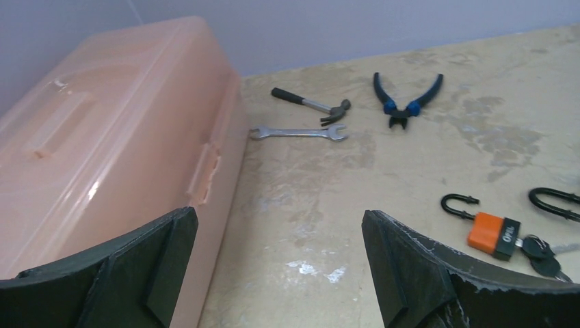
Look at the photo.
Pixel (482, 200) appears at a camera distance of 36 cm.
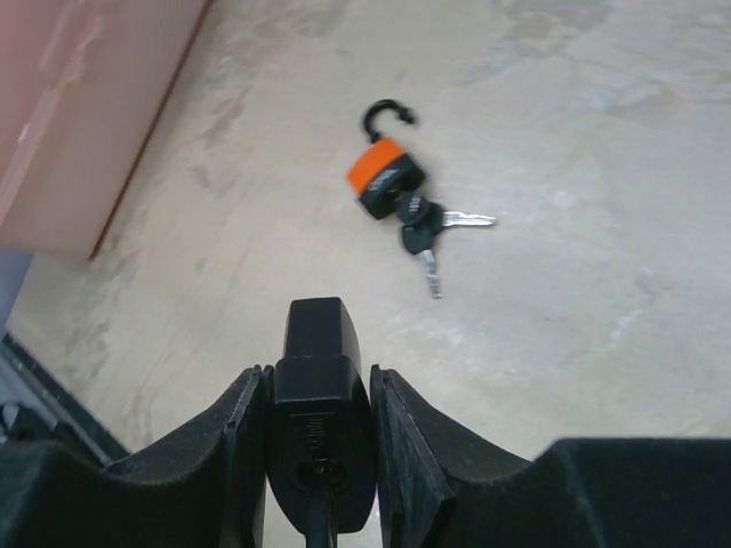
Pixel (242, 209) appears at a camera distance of 43 cm.
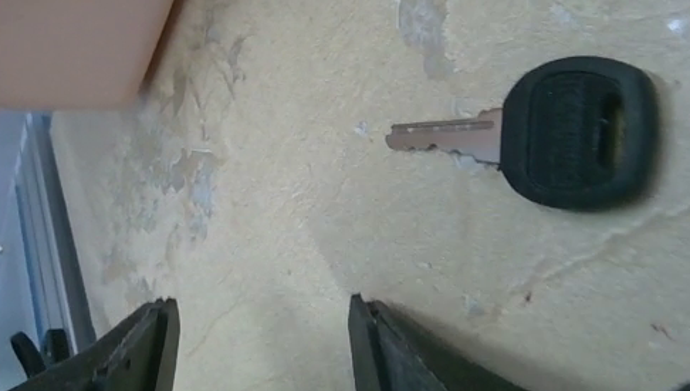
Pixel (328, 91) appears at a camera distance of 17 cm.
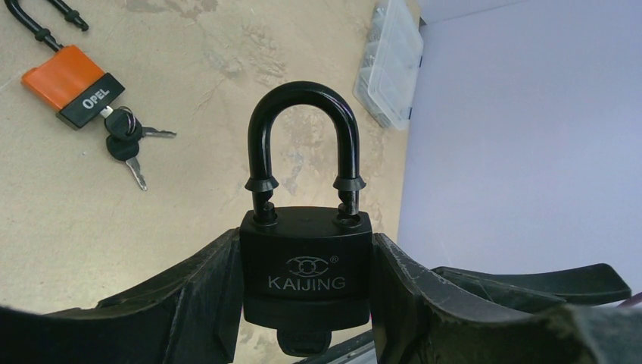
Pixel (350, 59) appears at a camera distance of 53 cm.
